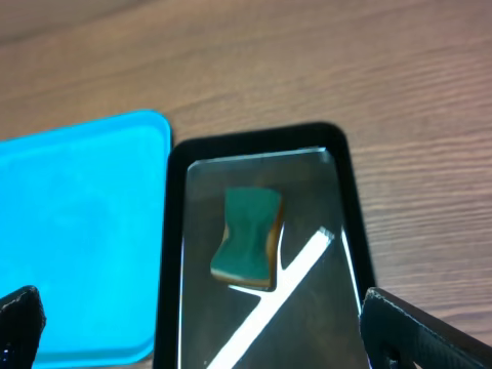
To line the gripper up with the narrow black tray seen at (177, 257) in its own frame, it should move 25 millimeters to the left and 145 millimeters down.
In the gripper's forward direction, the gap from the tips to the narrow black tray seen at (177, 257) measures 214 millimeters.
